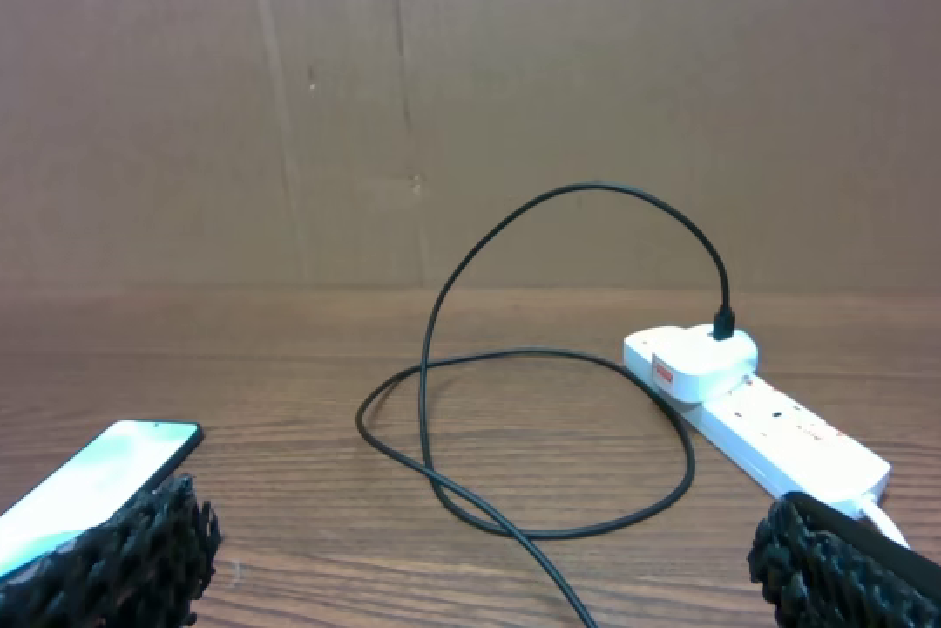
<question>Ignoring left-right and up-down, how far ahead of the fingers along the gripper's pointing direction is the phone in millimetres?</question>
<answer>239mm</answer>
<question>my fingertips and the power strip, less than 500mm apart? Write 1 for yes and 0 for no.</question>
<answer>1</answer>
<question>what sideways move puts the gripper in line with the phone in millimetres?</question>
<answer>Left by 255mm</answer>
